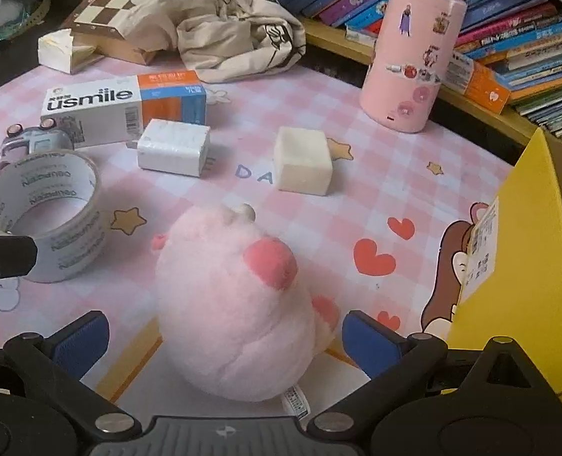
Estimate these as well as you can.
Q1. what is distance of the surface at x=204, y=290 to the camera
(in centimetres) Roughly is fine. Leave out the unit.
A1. 14

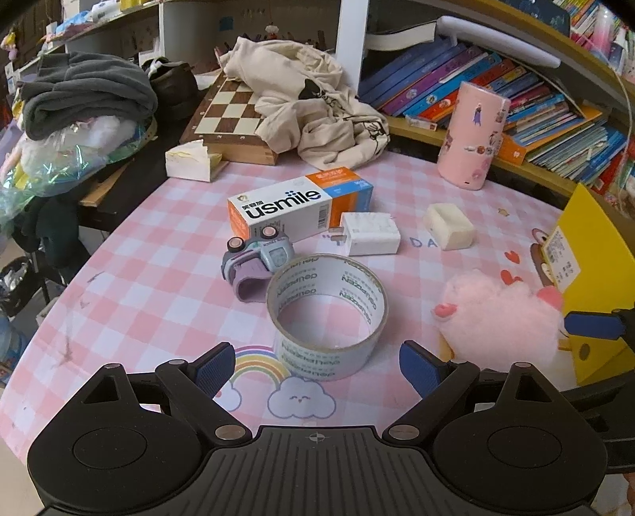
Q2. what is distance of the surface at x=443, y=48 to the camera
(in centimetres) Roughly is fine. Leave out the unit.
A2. 39

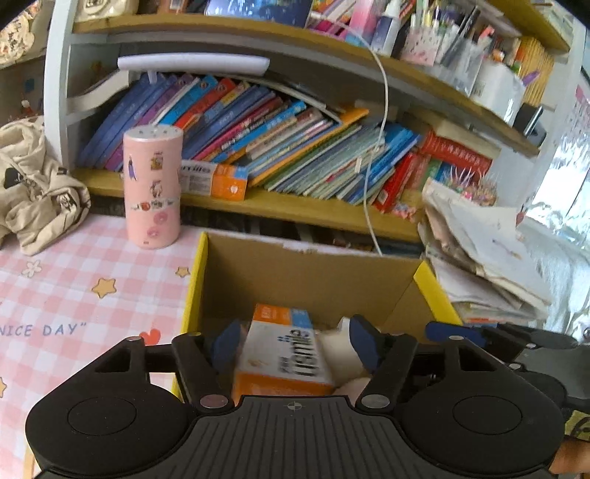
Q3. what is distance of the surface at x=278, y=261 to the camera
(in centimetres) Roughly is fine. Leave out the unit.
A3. 26

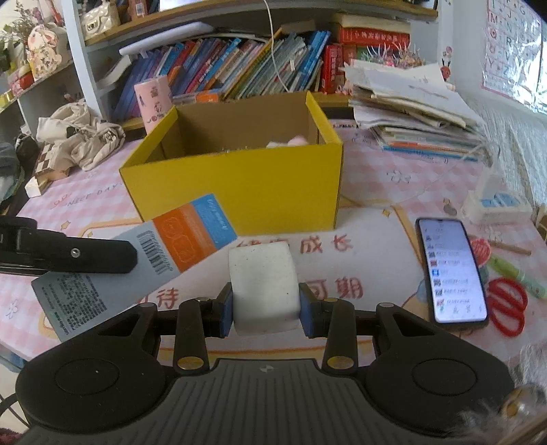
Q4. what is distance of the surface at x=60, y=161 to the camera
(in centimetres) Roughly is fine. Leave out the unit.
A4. 49

